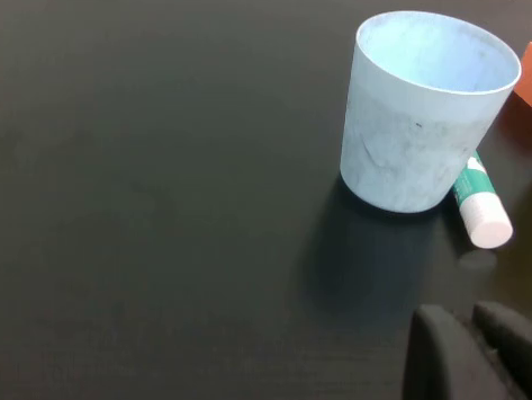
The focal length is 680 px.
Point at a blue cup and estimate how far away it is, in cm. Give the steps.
Pixel: (434, 78)
Opposite edges: (416, 211), (444, 15)
Span in the image = √((444 - 416)² + (211 - 15)²) = 198 px
Actual span ≈ 10.7 cm
Distance from the camera = focal length · actual span / span in the image = 680 · 10.7 / 198 = 36.7 cm
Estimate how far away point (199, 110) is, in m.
0.44
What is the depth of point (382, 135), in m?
0.35
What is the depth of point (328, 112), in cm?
45.6
